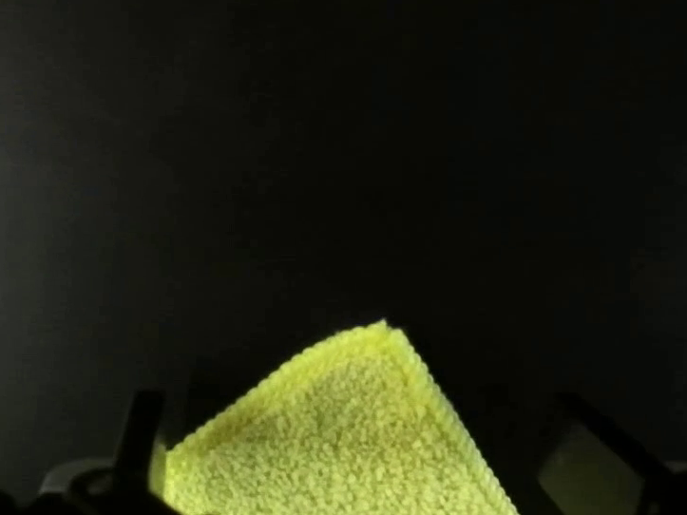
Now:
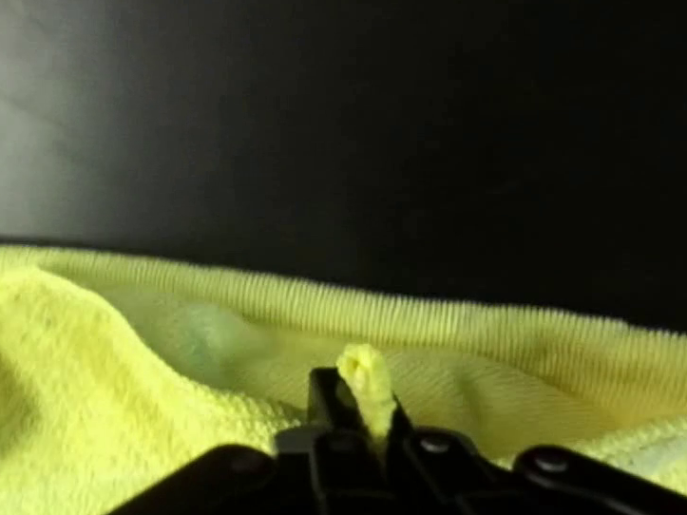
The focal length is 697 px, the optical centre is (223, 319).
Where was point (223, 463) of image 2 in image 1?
on the gripper
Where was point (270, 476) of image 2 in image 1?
on the gripper
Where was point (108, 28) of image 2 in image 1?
out of view
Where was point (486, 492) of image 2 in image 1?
on the gripper
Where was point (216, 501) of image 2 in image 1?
on the gripper
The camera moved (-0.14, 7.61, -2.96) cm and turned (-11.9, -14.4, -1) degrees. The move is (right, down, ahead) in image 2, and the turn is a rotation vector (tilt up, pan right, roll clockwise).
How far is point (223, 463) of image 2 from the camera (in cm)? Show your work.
Match in image 1: it moves with the camera, so can't triangulate
Depth by eye ≈ 11.8 cm
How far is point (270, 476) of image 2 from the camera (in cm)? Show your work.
Match in image 1: it moves with the camera, so can't triangulate
Depth by eye ≈ 11.9 cm
